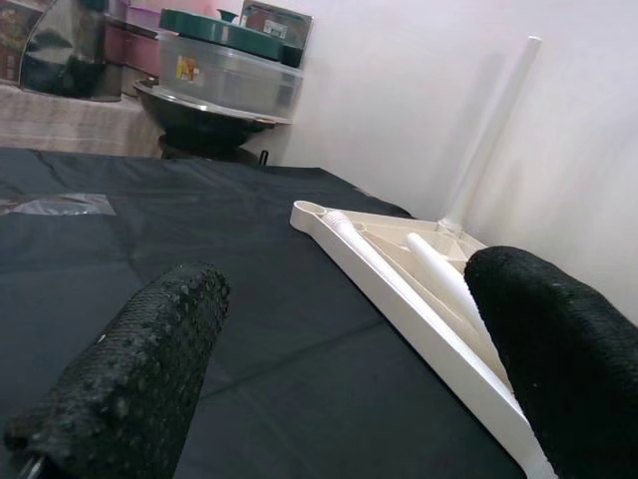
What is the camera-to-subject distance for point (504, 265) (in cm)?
8.8

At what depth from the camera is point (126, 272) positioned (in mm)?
400

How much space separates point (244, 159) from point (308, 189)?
320mm

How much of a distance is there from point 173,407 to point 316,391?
0.893 feet

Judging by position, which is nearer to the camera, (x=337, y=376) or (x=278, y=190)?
(x=337, y=376)

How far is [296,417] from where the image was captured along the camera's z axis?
0.29 meters

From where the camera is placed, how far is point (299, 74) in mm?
1156

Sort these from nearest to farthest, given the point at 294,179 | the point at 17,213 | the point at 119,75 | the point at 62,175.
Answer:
the point at 17,213 < the point at 62,175 < the point at 294,179 < the point at 119,75

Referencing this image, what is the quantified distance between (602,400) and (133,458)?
7.2cm

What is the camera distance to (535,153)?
31.19 inches

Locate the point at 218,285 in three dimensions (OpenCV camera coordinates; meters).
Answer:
(-0.024, 0.011, 0.097)

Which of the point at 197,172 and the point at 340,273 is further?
the point at 197,172

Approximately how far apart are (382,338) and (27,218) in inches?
16.15

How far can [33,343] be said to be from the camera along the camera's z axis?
28.5 centimetres

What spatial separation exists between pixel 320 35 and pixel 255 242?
80.0 cm

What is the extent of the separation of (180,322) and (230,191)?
0.68 metres

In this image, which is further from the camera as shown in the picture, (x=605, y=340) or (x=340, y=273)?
(x=340, y=273)

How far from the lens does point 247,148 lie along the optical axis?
1.23 meters

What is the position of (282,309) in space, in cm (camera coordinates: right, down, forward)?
(-3.9, 7.4, 42.1)

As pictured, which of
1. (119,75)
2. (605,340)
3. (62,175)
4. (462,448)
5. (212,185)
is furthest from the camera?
(119,75)

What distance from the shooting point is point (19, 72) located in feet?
3.25

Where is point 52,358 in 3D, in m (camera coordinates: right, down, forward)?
(-0.186, 0.083, 0.278)

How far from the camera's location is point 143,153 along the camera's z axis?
1.19 meters
